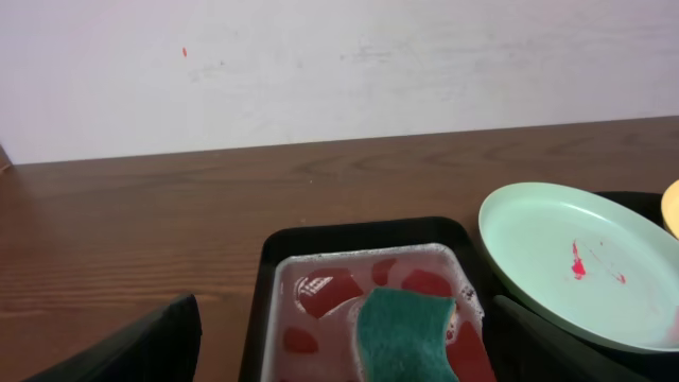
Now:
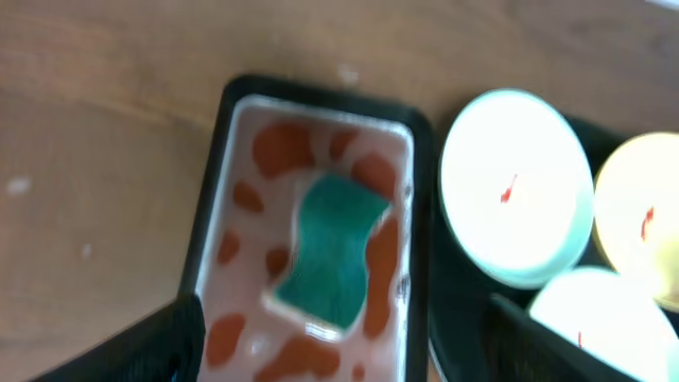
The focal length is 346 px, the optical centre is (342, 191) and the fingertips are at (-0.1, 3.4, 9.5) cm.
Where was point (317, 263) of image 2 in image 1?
[393, 378]
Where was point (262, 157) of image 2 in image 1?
[308, 300]
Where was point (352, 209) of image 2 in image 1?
[413, 311]
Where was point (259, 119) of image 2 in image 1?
[299, 271]
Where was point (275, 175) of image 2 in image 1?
[324, 312]
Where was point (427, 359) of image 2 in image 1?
out of view
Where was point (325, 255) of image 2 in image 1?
[399, 366]
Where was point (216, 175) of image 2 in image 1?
[264, 327]
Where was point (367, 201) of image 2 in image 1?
[426, 301]
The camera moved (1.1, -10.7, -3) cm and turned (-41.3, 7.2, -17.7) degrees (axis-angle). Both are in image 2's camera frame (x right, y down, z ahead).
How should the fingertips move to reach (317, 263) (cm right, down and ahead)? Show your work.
In image 1: (393, 378)
Lens distortion: small
With the camera's turn undone = (393, 378) rotated by (41.3, -7.2, 17.7) degrees = (329, 114)
Shift in y = 114 − 263 = -149 px
Pixels from centre = 114 − 191 = -77 px
Depth = (focal length × move down − pixels from centre × move ahead) / shift = (346 × (-10.7) − (-77) × (-3)) / (-149) = (-3702.2 − 231) / (-149) = -3933.2 / (-149) = 26.4 cm
Right of the camera = (x − centre x) × depth / focal length = (317 − 342) × 26.4 / 346 = -1.9 cm
Down from the camera = (y − centre y) × depth / focal length = (263 − 191) × 26.4 / 346 = 5.5 cm
From the fingertips = (right, down, depth) − fingertips = (-1.9, 5.5, 26.4) − (-0.1, 3.4, 9.5) = (-1.8, 2.1, 16.9) cm
Would closing now pinch that exact spot? no
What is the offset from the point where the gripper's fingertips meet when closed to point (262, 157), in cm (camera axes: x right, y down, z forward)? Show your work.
In image 1: (308, 300)
Lens distortion: small
With the camera's turn undone = (308, 300) rotated by (41.3, -7.2, 17.7) degrees = (267, 16)
Shift in y = 16 − 157 = -141 px
Pixels from centre = 16 − 191 = -175 px
Depth = (focal length × move down − pixels from centre × move ahead) / shift = (346 × (-10.7) − (-175) × (-3)) / (-141) = (-3702.2 − 525) / (-141) = -4227.2 / (-141) = 30.0 cm
Right of the camera = (x − centre x) × depth / focal length = (262 − 342) × 30.0 / 346 = -6.9 cm
Down from the camera = (y − centre y) × depth / focal length = (157 − 191) × 30.0 / 346 = -2.9 cm
From the fingertips = (right, down, depth) − fingertips = (-6.9, -2.9, 30.0) − (-0.1, 3.4, 9.5) = (-6.8, -6.3, 20.5) cm
Would closing now pinch that exact spot? no
